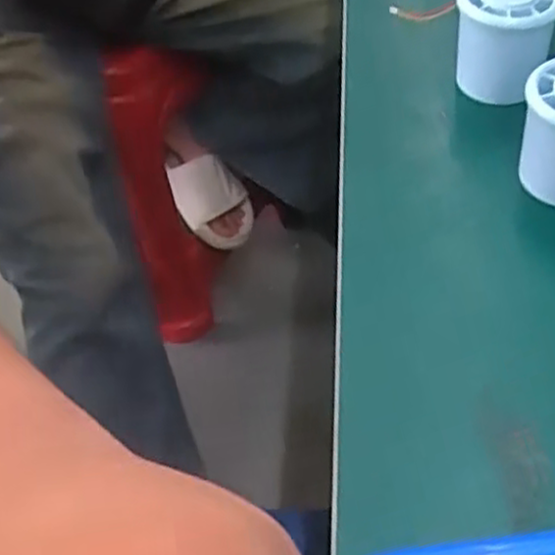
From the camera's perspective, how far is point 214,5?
923 millimetres

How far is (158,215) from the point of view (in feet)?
3.71

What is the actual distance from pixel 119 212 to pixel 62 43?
0.20m

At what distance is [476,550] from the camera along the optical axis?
0.26 m

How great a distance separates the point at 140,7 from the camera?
0.92m

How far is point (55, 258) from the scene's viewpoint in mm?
878

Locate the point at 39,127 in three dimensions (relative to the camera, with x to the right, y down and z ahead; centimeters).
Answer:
(-25.7, -16.2, 86.9)

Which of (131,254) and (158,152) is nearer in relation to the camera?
(131,254)

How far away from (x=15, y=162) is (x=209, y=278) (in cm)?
40.6

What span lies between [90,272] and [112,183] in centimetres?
10.8

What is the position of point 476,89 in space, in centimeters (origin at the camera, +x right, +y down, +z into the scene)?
(12.1, -11.5, 45.9)

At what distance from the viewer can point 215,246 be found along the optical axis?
118.2 cm

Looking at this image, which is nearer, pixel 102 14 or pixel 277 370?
pixel 102 14

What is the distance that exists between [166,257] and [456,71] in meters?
0.74

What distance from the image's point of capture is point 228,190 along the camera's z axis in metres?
1.16

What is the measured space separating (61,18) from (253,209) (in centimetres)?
44.6

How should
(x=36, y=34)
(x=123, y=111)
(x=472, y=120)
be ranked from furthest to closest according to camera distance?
(x=123, y=111)
(x=36, y=34)
(x=472, y=120)

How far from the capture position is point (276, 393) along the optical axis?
1073 mm

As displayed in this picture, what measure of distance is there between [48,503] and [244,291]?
117.3 cm

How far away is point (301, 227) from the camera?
142.6cm

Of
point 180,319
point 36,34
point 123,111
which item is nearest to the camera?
point 36,34

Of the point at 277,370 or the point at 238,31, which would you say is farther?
the point at 277,370

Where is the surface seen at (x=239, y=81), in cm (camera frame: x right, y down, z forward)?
(-4.6, -24.3, 96.8)
